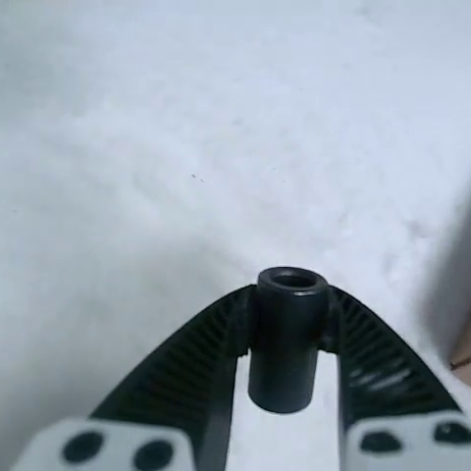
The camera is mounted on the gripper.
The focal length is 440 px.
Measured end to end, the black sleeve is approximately 4.2 cm.
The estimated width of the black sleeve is 1.9 cm.
